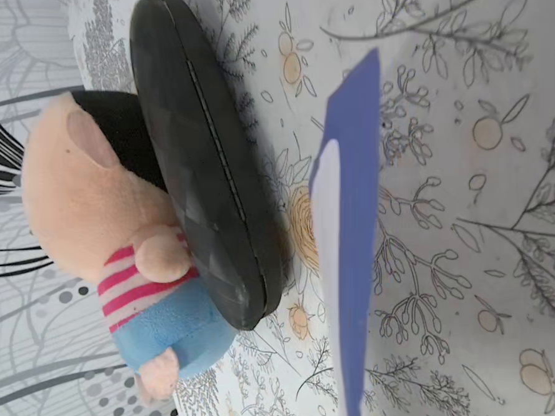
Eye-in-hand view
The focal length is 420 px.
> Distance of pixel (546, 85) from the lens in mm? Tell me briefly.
Roughly 94 millimeters.
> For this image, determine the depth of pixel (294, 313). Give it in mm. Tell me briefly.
Around 224 millimeters.
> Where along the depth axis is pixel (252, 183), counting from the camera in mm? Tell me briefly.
Close to 206 millimeters.
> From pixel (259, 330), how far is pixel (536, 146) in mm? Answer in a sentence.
That's roughly 204 millimeters.
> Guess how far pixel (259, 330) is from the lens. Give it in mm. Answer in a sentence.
That's 267 millimeters.
